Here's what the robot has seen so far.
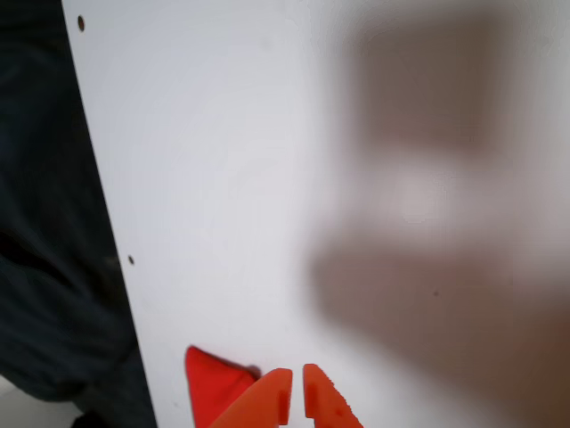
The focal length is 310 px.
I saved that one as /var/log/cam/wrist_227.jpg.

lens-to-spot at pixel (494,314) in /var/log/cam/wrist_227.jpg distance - 0.111 m
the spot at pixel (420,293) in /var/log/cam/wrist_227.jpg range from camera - 0.123 m
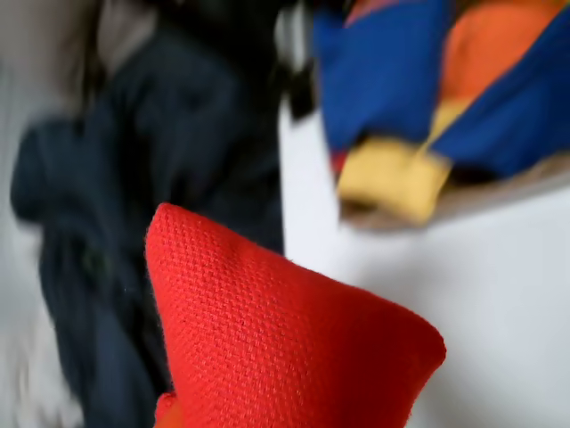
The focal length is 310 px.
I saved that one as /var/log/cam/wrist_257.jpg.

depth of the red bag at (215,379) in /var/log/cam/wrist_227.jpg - 0.222 m
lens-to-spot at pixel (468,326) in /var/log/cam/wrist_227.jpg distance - 0.117 m
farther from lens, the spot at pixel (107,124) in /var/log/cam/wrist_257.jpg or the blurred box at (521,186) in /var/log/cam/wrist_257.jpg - the spot at pixel (107,124) in /var/log/cam/wrist_257.jpg
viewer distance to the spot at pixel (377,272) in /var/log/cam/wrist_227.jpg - 0.130 m
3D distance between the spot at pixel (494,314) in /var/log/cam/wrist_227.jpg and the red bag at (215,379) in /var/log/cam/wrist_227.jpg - 0.185 m
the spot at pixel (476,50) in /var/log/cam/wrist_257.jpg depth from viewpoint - 0.170 m
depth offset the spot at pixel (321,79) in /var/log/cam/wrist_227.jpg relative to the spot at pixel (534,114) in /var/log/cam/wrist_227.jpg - 0.028 m
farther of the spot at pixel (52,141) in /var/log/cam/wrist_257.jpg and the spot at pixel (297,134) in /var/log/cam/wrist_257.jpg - the spot at pixel (52,141) in /var/log/cam/wrist_257.jpg
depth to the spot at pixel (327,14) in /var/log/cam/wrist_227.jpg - 0.106 m
